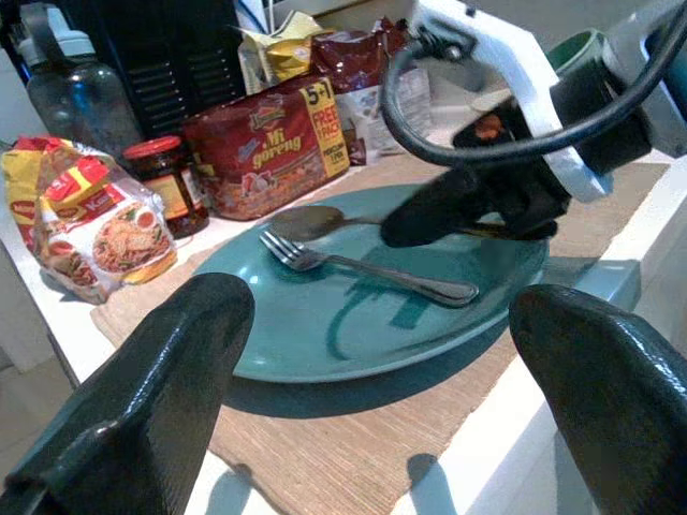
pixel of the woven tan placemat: (x=321, y=451)
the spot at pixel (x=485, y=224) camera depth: 241 millimeters.
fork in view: Yep.
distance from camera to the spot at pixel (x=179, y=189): 485 millimeters.
